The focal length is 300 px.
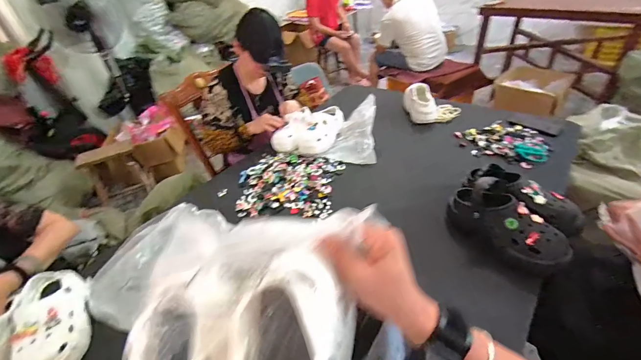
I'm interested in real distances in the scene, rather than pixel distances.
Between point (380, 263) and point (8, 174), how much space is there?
7.413 feet

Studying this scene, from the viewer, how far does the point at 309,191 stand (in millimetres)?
967

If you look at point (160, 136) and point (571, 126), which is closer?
point (571, 126)

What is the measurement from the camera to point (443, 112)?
48.84 inches

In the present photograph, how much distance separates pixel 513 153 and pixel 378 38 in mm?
2021

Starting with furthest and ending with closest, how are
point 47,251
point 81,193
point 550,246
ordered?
point 81,193
point 47,251
point 550,246

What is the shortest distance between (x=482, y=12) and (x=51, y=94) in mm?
3198

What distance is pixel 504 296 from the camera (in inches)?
27.76

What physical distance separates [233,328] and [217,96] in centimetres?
109.3

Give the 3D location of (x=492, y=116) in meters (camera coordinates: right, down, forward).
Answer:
(0.682, -0.252, 1.208)

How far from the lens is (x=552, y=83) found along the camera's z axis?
6.966 ft

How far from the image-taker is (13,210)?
2.650ft

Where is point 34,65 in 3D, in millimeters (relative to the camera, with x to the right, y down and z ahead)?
(-1855, -742, 1975)

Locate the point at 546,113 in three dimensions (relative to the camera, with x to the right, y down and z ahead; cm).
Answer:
(151.9, -44.6, 204.5)

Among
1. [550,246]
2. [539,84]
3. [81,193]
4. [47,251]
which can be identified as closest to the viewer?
[550,246]

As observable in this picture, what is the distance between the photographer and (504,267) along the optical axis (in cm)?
69.5

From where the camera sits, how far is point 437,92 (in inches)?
87.75

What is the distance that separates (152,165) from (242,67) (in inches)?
54.86

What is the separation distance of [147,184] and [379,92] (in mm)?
1753

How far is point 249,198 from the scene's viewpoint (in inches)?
38.39

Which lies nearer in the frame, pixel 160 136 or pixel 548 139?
pixel 548 139

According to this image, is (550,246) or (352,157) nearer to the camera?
(550,246)

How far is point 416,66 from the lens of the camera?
2.488 m
